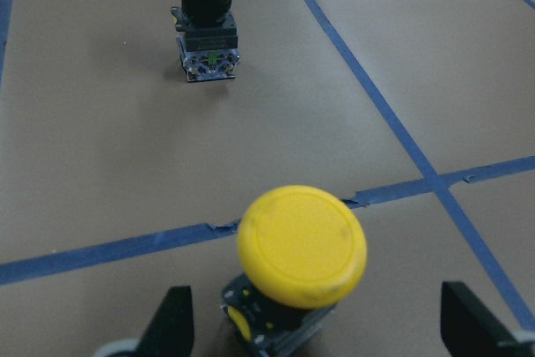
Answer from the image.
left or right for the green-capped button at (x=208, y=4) left
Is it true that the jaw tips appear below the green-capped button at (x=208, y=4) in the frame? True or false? true
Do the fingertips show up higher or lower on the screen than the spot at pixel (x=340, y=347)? higher
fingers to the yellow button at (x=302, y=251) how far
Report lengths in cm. 5.3 cm
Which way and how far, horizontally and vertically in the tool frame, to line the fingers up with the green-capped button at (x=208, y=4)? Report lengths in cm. left: 5.5 cm; up: 13.2 cm
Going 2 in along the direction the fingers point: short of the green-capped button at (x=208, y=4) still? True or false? true
